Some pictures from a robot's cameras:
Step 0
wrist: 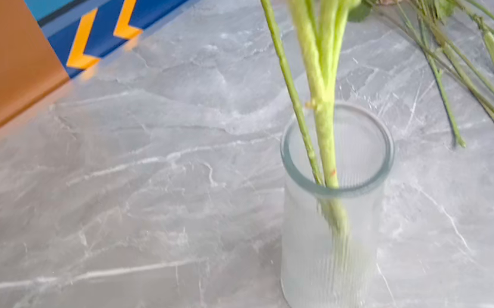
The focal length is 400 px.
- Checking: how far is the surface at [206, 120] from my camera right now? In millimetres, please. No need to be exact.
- 532 millimetres
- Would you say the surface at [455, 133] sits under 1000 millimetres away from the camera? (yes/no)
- Yes
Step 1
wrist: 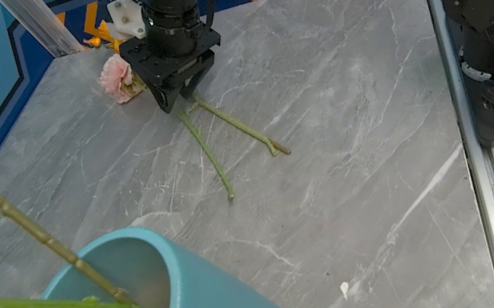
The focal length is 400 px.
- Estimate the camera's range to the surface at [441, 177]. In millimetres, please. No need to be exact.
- 363 millimetres
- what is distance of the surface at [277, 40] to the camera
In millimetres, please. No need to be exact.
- 587 millimetres
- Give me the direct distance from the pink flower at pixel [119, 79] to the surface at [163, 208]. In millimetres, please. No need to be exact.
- 239 millimetres
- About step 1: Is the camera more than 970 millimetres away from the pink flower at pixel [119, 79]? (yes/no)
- No
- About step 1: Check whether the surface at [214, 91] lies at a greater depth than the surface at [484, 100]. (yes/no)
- Yes
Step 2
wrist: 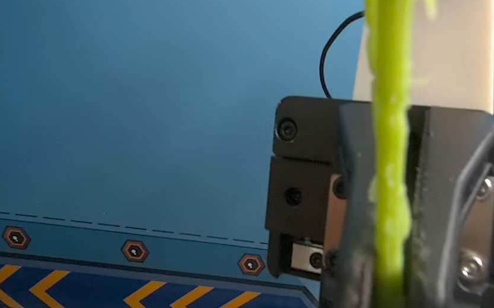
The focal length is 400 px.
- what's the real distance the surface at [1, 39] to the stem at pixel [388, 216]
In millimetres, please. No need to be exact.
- 660 millimetres
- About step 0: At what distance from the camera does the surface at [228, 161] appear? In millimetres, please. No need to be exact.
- 489 millimetres
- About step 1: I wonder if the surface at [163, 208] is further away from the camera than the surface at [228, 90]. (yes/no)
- No
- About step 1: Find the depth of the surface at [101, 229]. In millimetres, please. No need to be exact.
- 519 millimetres
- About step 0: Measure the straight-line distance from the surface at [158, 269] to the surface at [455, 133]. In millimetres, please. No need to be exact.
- 368 millimetres
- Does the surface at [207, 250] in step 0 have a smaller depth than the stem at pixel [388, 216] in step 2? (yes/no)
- No
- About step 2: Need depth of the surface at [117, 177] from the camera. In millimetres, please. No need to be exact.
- 662 millimetres
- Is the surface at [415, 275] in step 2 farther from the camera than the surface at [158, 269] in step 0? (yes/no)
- No
